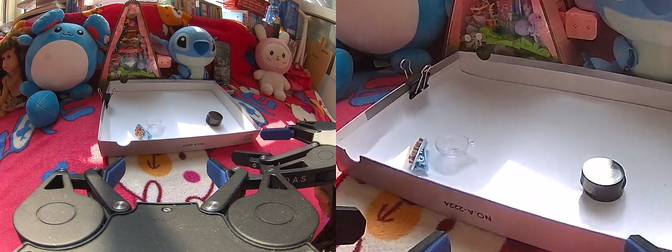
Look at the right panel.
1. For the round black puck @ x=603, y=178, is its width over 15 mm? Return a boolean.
true
